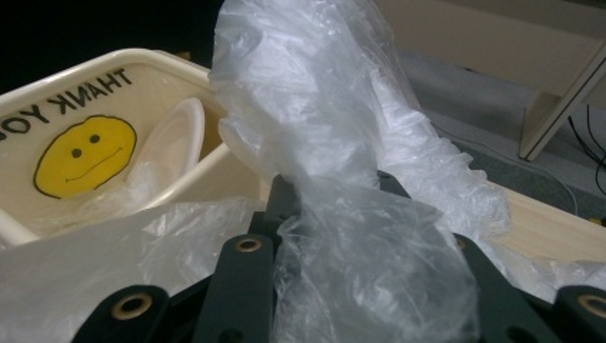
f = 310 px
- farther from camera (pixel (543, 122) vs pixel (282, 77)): pixel (543, 122)
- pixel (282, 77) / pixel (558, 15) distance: 1.5 m
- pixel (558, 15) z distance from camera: 1.1 m
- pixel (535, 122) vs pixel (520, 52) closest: pixel (520, 52)
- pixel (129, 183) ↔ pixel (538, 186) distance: 1.6 m
